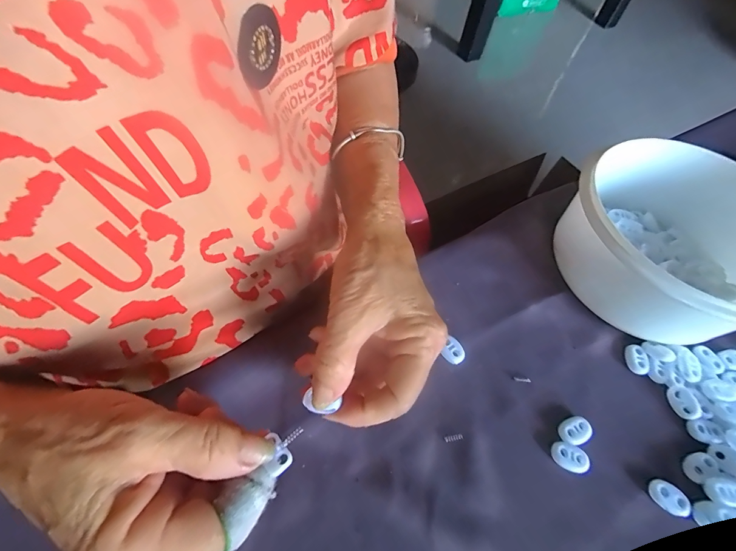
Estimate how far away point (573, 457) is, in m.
0.226
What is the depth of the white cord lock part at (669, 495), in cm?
22.2
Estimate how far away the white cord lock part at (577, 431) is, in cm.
24.0
